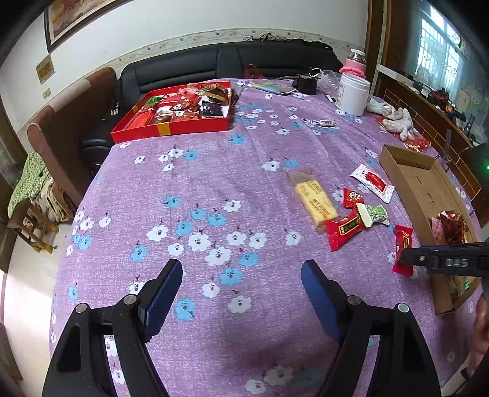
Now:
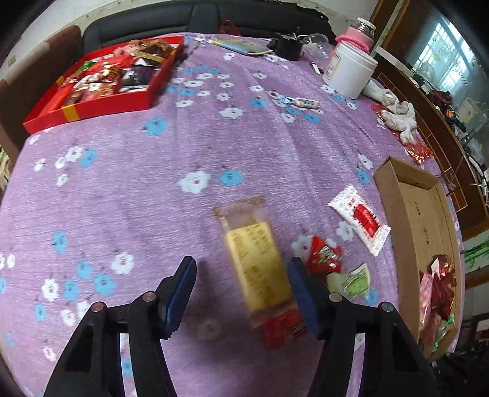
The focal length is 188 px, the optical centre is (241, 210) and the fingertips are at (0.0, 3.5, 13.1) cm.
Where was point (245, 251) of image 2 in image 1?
[308, 192]
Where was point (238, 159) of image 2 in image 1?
[293, 155]
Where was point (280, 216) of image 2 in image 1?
[322, 181]
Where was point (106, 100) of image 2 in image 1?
[195, 121]
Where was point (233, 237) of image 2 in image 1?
[300, 186]
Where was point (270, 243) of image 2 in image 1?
[320, 189]
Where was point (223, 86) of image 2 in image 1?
[272, 117]
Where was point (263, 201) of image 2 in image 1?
[312, 172]
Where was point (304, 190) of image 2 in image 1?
[333, 168]
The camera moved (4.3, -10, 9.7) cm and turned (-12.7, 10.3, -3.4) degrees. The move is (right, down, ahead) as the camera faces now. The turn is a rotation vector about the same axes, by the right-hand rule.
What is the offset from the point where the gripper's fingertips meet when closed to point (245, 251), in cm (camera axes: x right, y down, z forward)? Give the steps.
Match in image 1: (308, 192)
Lens distortion: small
Corrected for the turn = (308, 192) rotated by (12.7, -10.3, 3.4) degrees = (276, 153)
Disparity in y = 153 − 251 = -98 px
Pixels from centre = 153 − 210 = -57 px
Depth = (focal length × move down − pixels from centre × move ahead) ÷ disparity = (188 × (-10) − (-57) × 9.7) ÷ (-98) = (-1880 − (-552.9)) ÷ (-98) = -1327.1 ÷ (-98) = 13.5 cm
Right of the camera = (x − centre x) × depth ÷ focal length = (245 − 241) × 13.5 ÷ 188 = 0.3 cm
Down from the camera = (y − centre y) × depth ÷ focal length = (251 − 210) × 13.5 ÷ 188 = 2.9 cm
Offset = (right, down, depth) − fingertips = (0.3, 2.9, 13.5) − (0.0, 3.5, 13.1) = (0.3, -0.6, 0.4) cm
Would closing now pinch that exact spot? maybe
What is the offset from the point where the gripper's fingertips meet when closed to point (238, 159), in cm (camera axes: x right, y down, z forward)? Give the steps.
Match in image 1: (293, 155)
Lens distortion: too large to triangulate
Depth ≈ 17.4 cm
Right of the camera = (x − centre x) × depth ÷ focal length = (238 − 241) × 17.4 ÷ 188 = -0.3 cm
Down from the camera = (y − centre y) × depth ÷ focal length = (159 − 210) × 17.4 ÷ 188 = -4.7 cm
Offset = (right, down, depth) − fingertips = (-0.3, -4.7, 17.4) − (0.0, 3.5, 13.1) = (-0.3, -8.2, 4.3) cm
Would closing now pinch that exact spot? no
